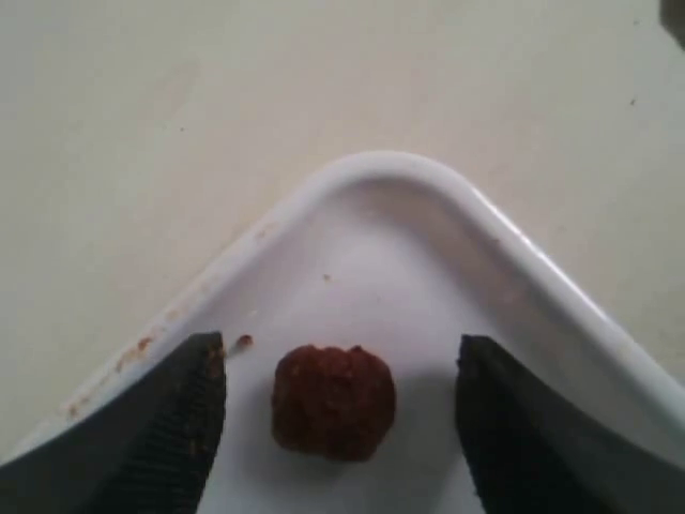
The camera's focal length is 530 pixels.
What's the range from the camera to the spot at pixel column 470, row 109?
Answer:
around 13.9 centimeters
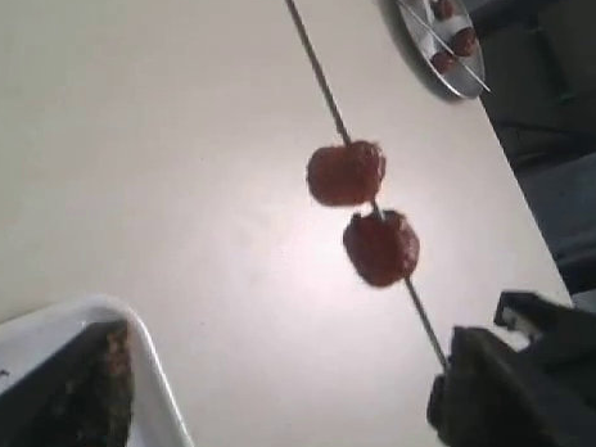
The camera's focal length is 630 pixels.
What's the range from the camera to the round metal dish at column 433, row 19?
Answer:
around 77.6 centimeters
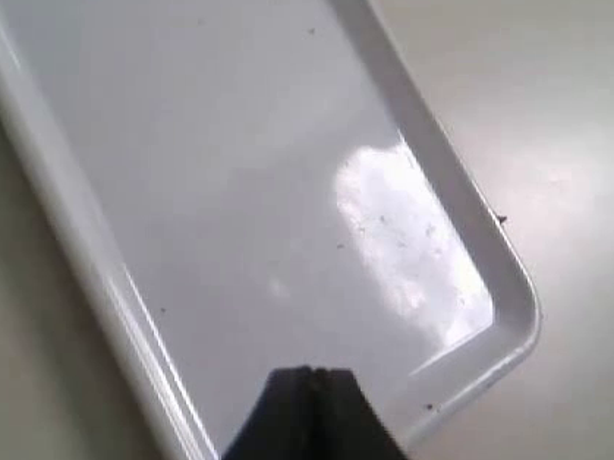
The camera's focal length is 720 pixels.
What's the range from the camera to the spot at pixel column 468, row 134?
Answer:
around 37.1 centimeters
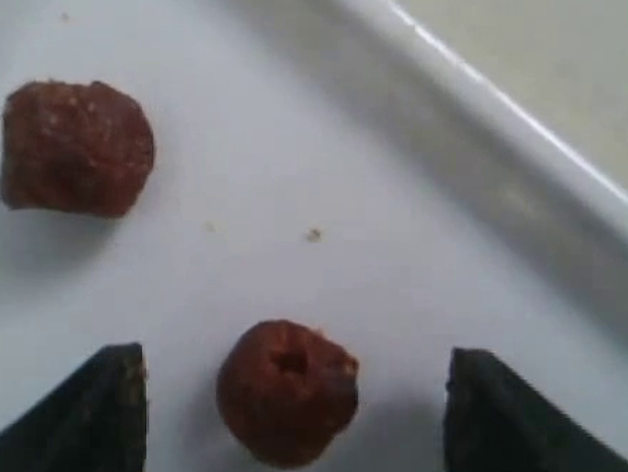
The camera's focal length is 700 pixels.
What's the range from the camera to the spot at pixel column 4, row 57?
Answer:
around 14.0 centimeters
